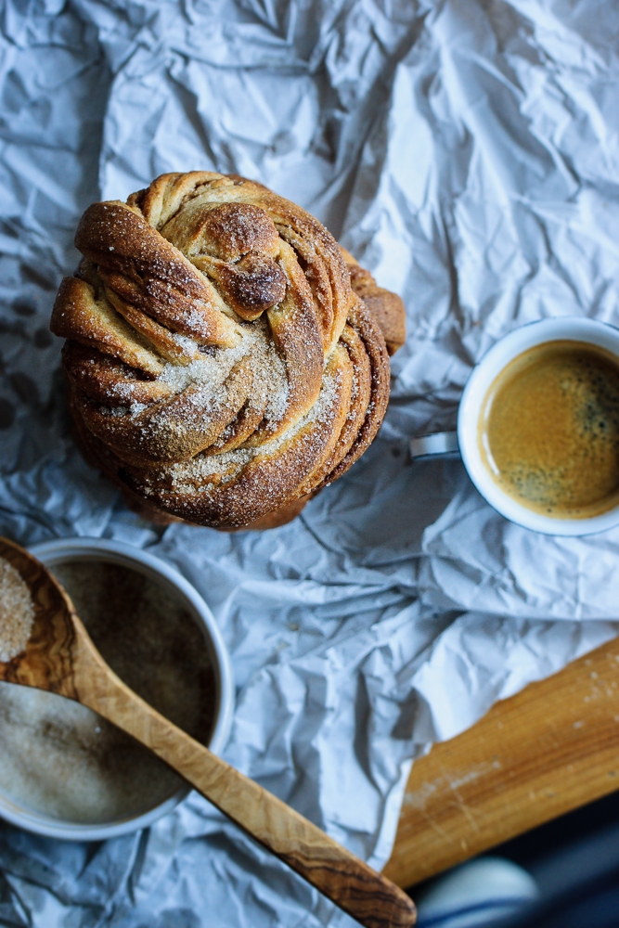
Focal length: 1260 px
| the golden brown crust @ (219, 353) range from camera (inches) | 14.5 |
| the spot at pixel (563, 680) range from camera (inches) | 18.6 |
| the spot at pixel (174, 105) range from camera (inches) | 18.5 |
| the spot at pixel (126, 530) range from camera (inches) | 18.5 |
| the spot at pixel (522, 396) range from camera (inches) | 17.6 |
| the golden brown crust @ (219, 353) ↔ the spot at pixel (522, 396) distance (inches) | 5.1 |
